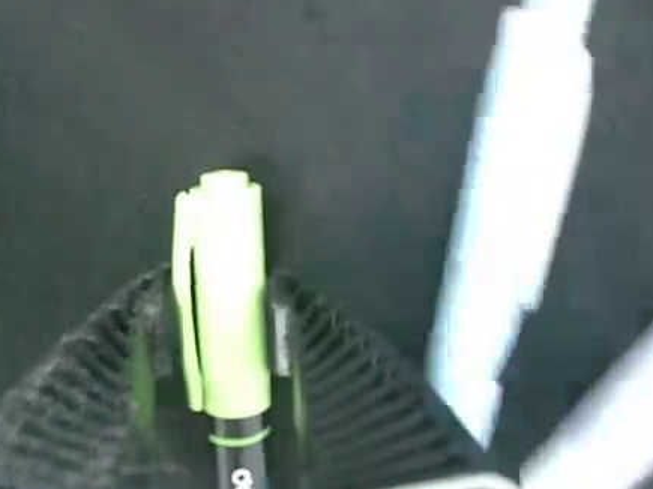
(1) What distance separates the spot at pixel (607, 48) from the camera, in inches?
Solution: About 4.9 in from the camera.
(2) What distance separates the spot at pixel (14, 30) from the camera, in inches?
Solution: About 4.4 in from the camera.
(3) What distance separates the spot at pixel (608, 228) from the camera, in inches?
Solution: About 5.3 in from the camera.
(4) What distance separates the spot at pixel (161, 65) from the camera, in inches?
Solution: About 4.6 in from the camera.
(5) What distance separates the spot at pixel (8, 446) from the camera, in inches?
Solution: About 3.3 in from the camera.
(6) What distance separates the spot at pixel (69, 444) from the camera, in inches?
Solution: About 3.4 in from the camera.
